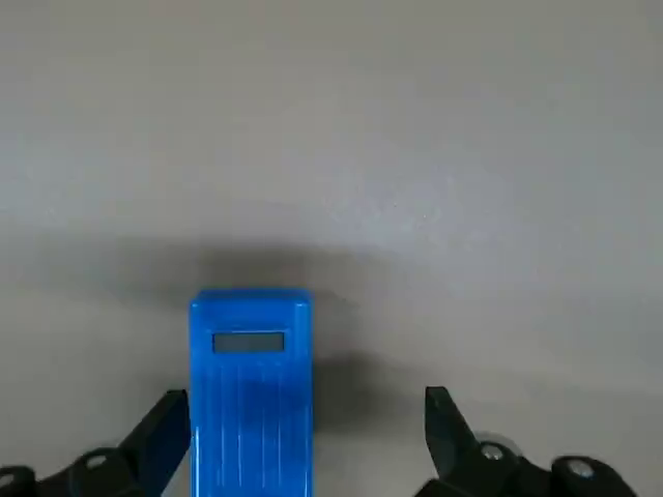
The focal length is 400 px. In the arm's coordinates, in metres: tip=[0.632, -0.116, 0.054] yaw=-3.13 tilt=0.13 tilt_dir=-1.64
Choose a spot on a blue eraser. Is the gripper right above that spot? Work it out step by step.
Blue eraser: pixel (252, 354)
Spot straight below the gripper: (312, 377)
Gap right in the image ≈ -0.026 m
Gap up in the image ≈ 0.011 m
Image right, in the arm's axes = (cos(yaw), sin(yaw)) = (cos(-3.13), sin(-3.13)) = (-1.000, -0.012)
Image up, in the arm's axes = (-sin(yaw), cos(yaw)) = (0.012, -1.000)
Move = gap right × image right + gap up × image up = -0.026 × (-1.000, -0.012) + 0.011 × (0.012, -1.000) = (0.026, -0.011) m
Goal = tip + move = (0.632, -0.116) + (0.026, -0.011) = (0.658, -0.127) m
Distance to move = √(0.026² + (-0.011)²) = 0.028 m
Lined up (within 0.02 m)? 0.028 ≥ 0.02, so no
